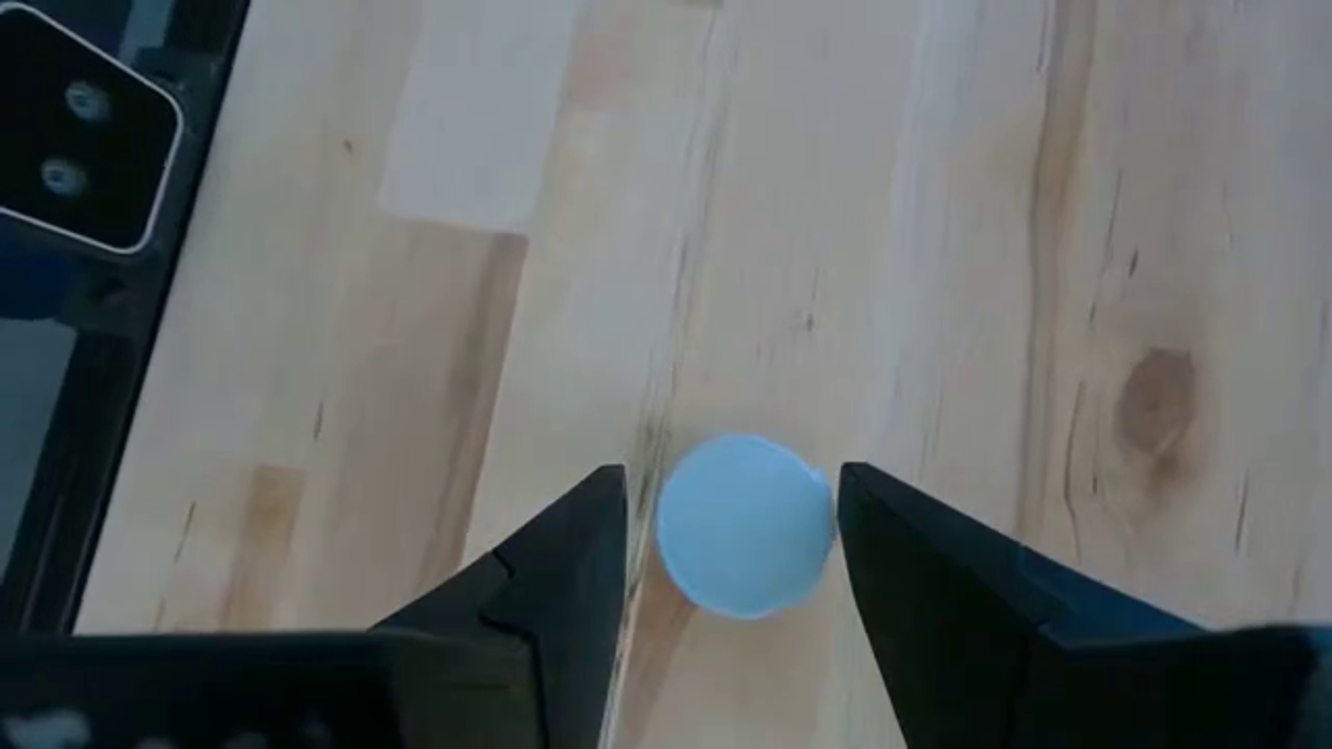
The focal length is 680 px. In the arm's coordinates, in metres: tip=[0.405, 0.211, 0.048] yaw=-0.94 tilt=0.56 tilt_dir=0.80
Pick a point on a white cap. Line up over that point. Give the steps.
White cap: pixel (748, 523)
Going straight down, the gripper lands at: (744, 491)
Gap right in the image ≈ 0.001 m
Gap up in the image ≈ -0.004 m
Image right, in the arm's axes = (cos(yaw), sin(yaw)) = (cos(-0.94), sin(-0.94)) = (0.590, -0.808)
Image up, in the arm's axes = (-sin(yaw), cos(yaw)) = (0.808, 0.590)
Move = gap right × image right + gap up × image up = 0.001 × (0.590, -0.808) + (-0.004) × (0.808, 0.590) = (-0.003, -0.003) m
Target = tip + move = (0.405, 0.211) + (-0.003, -0.003) = (0.402, 0.208) m
Length of the move = √((-0.003)² + (-0.003)²) = 0.004 m
Already lined up (within 0.02 m)? 0.004 < 0.02, so yes
